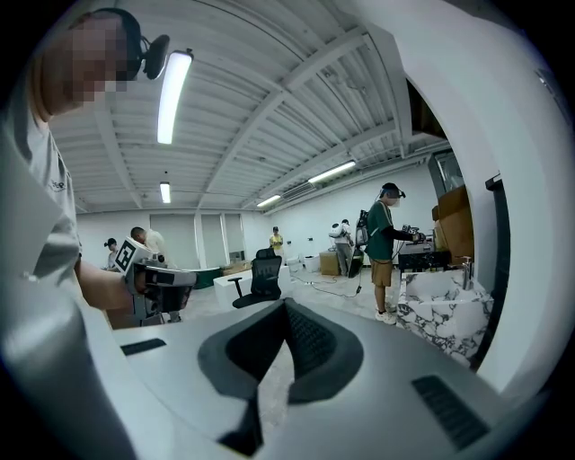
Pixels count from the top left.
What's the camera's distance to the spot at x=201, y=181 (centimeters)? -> Roughly 296.0 centimeters from the viewpoint.
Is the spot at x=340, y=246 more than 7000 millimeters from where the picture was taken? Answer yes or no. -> no
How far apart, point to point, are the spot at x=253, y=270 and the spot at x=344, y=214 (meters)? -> 3.067 meters or so.
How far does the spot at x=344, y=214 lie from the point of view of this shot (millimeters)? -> Close to 3835 millimeters.
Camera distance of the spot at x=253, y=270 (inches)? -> Around 80.5 inches.
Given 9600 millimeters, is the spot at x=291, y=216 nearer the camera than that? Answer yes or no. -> yes
